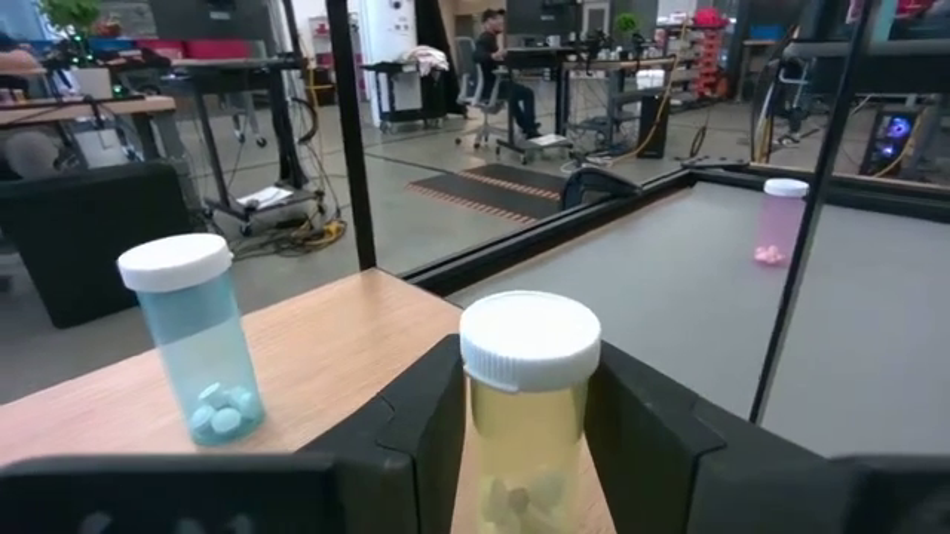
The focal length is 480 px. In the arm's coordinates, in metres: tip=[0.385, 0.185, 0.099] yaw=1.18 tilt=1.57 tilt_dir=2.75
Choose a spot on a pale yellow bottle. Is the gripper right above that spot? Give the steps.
Pale yellow bottle: pixel (529, 331)
Where the gripper would land: (523, 355)
Gap right in the image ≈ -0.001 m
Gap up in the image ≈ -0.014 m (measured parallel to the ground, though from here the point appears above the landing spot)
Image right, in the arm's axes = (cos(yaw), sin(yaw)) = (cos(1.18), sin(1.18)) = (0.381, 0.925)
Image up, in the arm's axes = (-sin(yaw), cos(yaw)) = (-0.925, 0.381)
Move = gap right × image right + gap up × image up = -0.001 × (0.381, 0.925) + (-0.014) × (-0.925, 0.381) = (0.013, -0.006) m
Goal = tip + move = (0.385, 0.185) + (0.013, -0.006) = (0.398, 0.179) m
Distance to move = √(0.013² + (-0.006)²) = 0.014 m
Lined up (within 0.02 m)? 0.014 < 0.02, so yes
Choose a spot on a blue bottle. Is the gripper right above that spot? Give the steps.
Blue bottle: pixel (175, 267)
Where the gripper would land: (523, 355)
Gap right in the image ≈ -0.090 m
Gap up in the image ≈ 0.022 m
Image right, in the arm's axes = (cos(yaw), sin(yaw)) = (cos(1.18), sin(1.18)) = (0.381, 0.925)
Image up, in the arm's axes = (-sin(yaw), cos(yaw)) = (-0.925, 0.381)
Move = gap right × image right + gap up × image up = -0.090 × (0.381, 0.925) + 0.022 × (-0.925, 0.381) = (-0.055, -0.075) m
Goal = tip + move = (0.385, 0.185) + (-0.055, -0.075) = (0.330, 0.110) m
Distance to move = √((-0.055)² + (-0.075)²) = 0.093 m
Lined up (within 0.02 m)? 0.093 ≥ 0.02, so no
